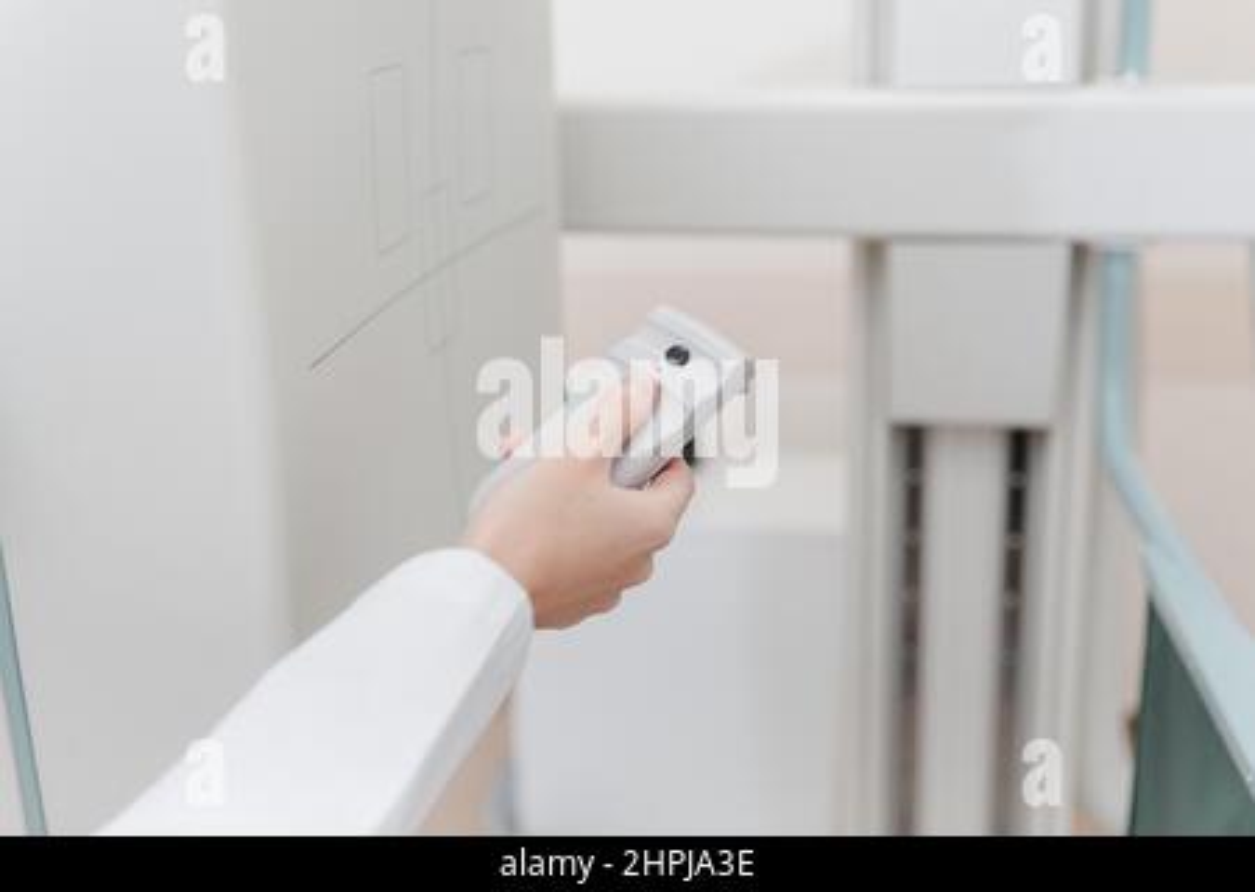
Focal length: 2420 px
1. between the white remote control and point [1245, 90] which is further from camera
Point [1245, 90] is more distant.
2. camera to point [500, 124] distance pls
The camera is 1.42 m from point [500, 124].
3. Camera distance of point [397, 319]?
Depth: 1.26 m.
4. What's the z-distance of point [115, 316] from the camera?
Around 1.11 m.
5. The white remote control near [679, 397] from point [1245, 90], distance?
Somewhere around 0.53 m.
